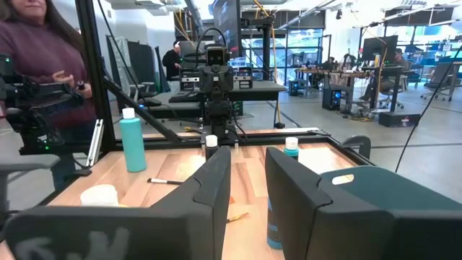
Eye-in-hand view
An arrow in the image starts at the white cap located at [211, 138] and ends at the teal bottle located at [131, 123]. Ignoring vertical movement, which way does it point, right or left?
left

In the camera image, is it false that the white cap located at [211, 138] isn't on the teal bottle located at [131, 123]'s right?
yes

